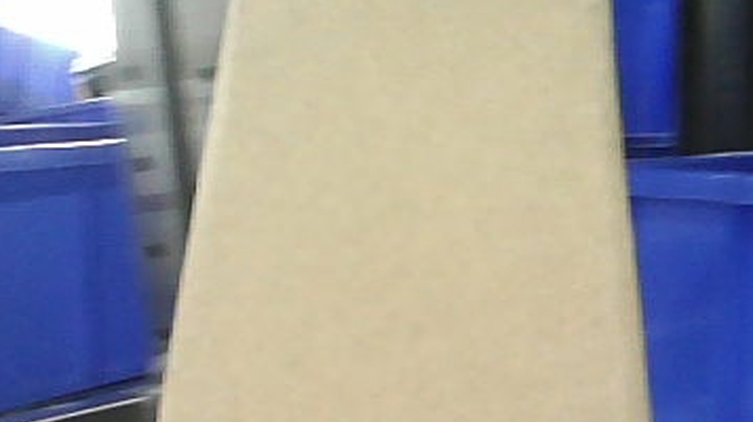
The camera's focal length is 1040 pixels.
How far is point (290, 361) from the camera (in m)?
0.09
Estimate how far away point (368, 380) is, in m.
0.09
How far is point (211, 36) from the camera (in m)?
0.62
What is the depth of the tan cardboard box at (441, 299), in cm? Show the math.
True size: about 4.1 cm
Edge pixels: (180, 299), (638, 299)
Size in the image = 638 - 180 = 458 px
Distance = focal length * true size / size in the image = 1040 * 4.1 / 458 = 9.3 cm
